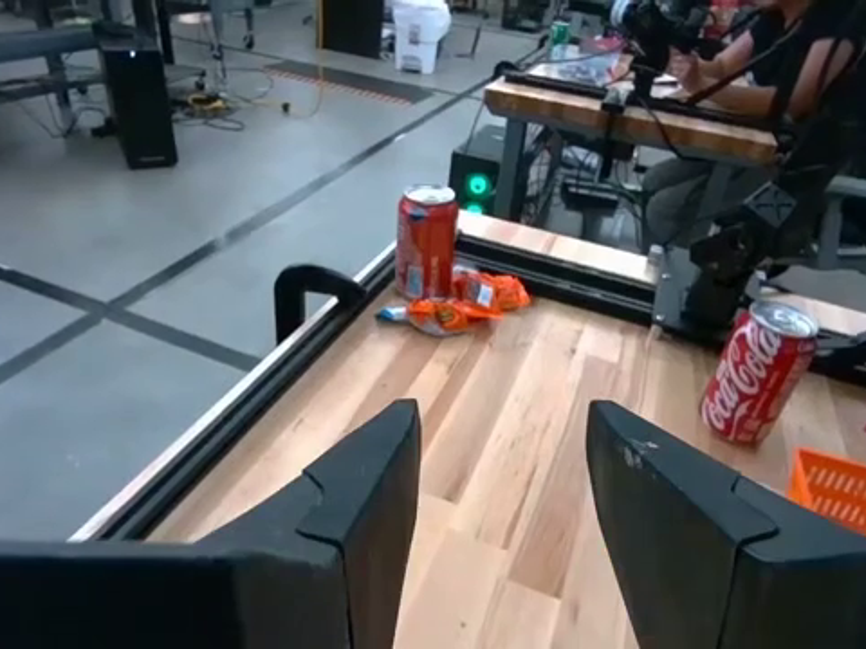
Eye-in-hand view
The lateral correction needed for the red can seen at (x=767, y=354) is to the right.
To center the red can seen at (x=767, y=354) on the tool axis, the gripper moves 0.246 meters to the right and 0.128 meters down.
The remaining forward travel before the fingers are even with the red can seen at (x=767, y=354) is 0.349 meters.
